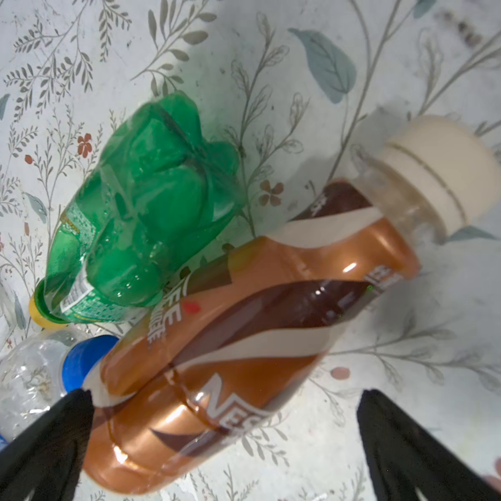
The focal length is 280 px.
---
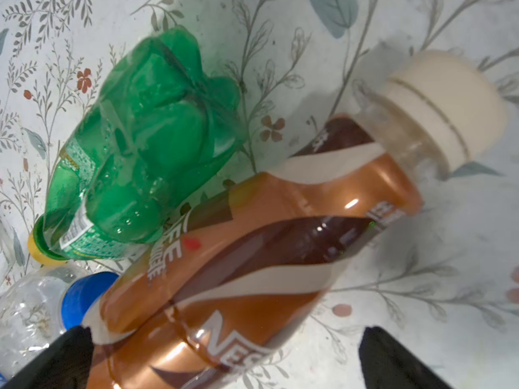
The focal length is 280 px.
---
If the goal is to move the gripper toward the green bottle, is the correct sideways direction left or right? Left
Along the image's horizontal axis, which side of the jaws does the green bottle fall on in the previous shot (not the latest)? Left
